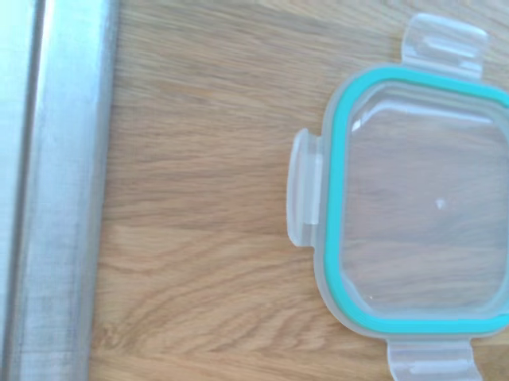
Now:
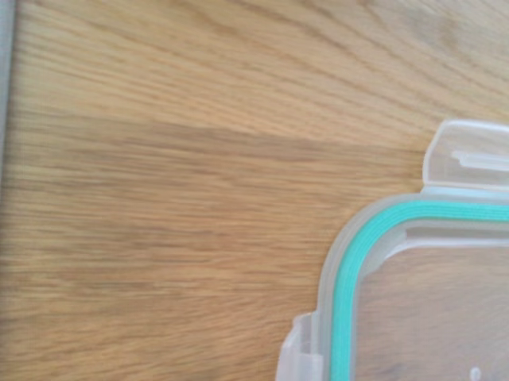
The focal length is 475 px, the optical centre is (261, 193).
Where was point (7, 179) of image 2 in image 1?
[121, 18]
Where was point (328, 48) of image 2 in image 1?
out of view
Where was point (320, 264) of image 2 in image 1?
[324, 108]
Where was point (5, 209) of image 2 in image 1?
[119, 36]
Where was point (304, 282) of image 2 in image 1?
[312, 119]
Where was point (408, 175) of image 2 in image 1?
[390, 55]
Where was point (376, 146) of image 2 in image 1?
[366, 31]
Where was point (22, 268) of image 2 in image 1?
[128, 75]
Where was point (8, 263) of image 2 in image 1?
[120, 70]
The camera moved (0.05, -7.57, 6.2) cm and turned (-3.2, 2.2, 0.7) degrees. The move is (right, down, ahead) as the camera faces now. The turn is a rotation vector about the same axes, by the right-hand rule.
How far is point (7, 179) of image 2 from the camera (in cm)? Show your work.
Same point in image 1: (121, 18)
Lens distortion: small
Without the rotation = (121, 18) rotated by (3.2, -2.2, -0.7) degrees = (95, -13)
Shift in y = -13 - 179 = -192 px
Pixels from centre = -13 - 193 = -206 px
Depth = (focal length * move down - pixels from centre * move ahead) / shift = (475 * (-7.57) - (-206) * 6.2) / (-192) = (-3595.75 - (-1277.2)) / (-192) = -2318.55 / (-192) = 12.1 cm
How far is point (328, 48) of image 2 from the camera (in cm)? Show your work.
Same point in image 1: out of view, so can't triangulate
Depth ≈ 16.1 cm
